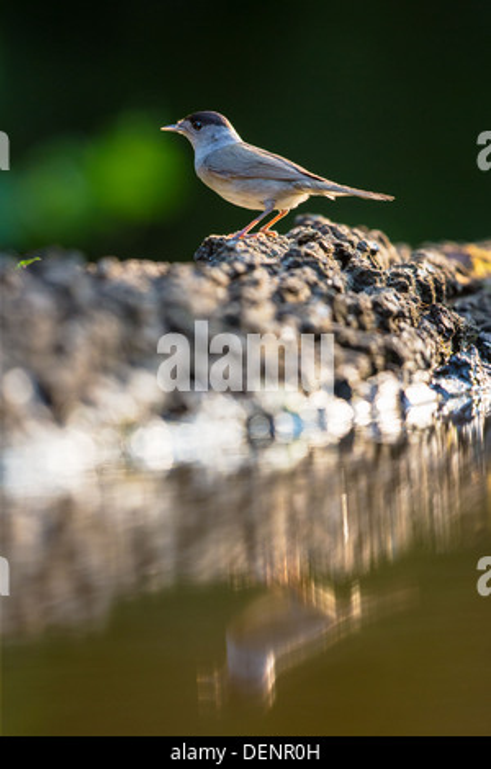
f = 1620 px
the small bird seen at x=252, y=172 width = 5.4 centimetres.
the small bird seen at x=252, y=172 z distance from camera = 91.9 centimetres.
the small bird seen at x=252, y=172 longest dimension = 13.8 centimetres.
